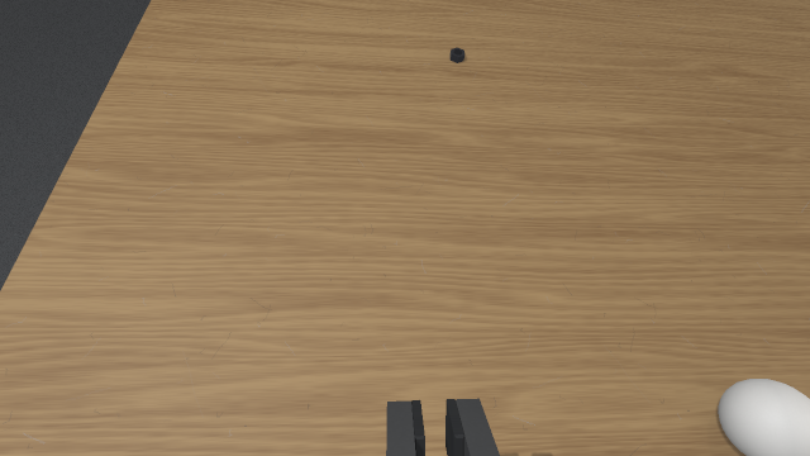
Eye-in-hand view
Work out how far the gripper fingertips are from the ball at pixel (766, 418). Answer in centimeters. The gap is 19.6 centimeters.
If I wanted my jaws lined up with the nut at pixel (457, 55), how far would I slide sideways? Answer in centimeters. 5.2 centimeters right, roughly.
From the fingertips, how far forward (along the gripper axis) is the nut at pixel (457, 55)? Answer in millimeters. About 301 millimeters along the axis.
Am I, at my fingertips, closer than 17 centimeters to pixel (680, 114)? no
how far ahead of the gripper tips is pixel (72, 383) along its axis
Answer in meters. About 0.100 meters.
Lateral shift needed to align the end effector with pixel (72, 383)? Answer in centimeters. From here, 17.5 centimeters left.
